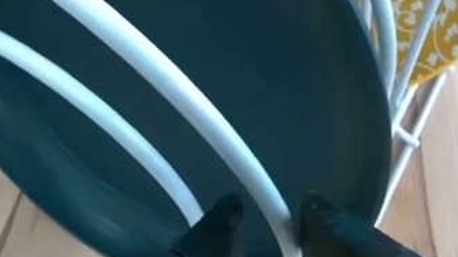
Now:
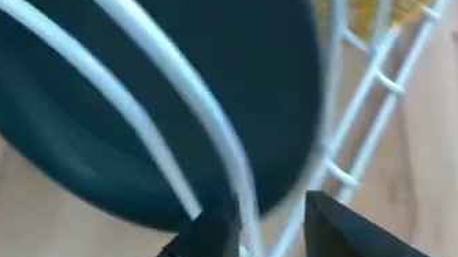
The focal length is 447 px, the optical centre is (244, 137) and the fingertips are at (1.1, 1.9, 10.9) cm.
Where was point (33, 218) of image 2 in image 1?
out of view
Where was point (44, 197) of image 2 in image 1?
[60, 250]
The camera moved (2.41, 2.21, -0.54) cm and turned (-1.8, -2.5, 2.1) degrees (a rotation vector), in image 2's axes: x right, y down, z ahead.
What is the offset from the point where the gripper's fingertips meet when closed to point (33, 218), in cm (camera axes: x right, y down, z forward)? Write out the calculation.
In image 1: out of view, so can't triangulate
Estimated depth ≈ 23.3 cm
Right of the camera = (x − centre x) × depth / focal length = (33 − 244) × 23.3 / 447 = -11.0 cm
Down from the camera = (y − centre y) × depth / focal length = (218 − 137) × 23.3 / 447 = 4.2 cm
From the fingertips = (right, down, depth) − fingertips = (-11.0, 4.2, 23.3) − (1.1, 1.9, 10.9) = (-12.1, 2.3, 12.4) cm
Between the fingers? no
